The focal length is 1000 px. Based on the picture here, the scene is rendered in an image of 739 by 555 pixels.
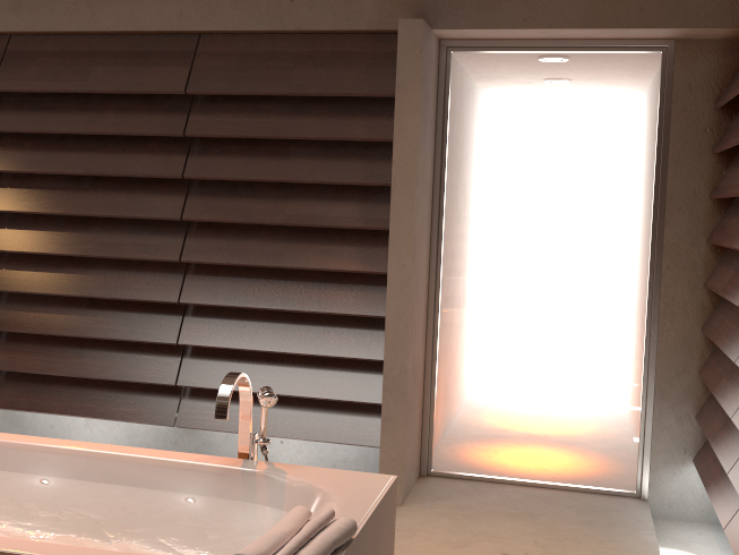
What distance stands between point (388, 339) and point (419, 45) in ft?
3.94

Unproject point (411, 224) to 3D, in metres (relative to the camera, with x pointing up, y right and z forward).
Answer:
(0.22, 0.17, 4.10)

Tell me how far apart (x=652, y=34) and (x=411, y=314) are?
154 cm

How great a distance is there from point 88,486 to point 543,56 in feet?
9.08

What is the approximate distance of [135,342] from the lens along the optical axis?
4.67m

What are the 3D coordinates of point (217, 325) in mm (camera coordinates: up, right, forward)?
(-219, -690, 4541)

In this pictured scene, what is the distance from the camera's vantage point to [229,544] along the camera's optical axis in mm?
2428

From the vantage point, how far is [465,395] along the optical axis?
15.2 ft

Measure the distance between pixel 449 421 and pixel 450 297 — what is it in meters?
0.58

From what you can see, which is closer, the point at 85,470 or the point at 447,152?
the point at 85,470

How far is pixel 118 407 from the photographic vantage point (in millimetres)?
4644

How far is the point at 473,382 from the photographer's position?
4.64 meters

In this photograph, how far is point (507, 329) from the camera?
459 centimetres

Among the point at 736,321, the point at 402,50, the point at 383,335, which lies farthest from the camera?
the point at 383,335

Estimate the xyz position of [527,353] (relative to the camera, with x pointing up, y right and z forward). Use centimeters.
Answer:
(-34, 71, 458)

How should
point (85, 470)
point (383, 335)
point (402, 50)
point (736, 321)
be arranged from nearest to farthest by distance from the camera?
1. point (85, 470)
2. point (736, 321)
3. point (402, 50)
4. point (383, 335)

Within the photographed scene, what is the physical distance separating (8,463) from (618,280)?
8.89 ft

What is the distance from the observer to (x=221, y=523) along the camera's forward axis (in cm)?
257

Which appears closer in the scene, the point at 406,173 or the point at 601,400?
the point at 406,173

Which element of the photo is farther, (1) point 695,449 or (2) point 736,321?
(1) point 695,449

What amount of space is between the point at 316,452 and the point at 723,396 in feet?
5.94

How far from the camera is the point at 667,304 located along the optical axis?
14.5 feet

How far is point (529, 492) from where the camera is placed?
452 cm
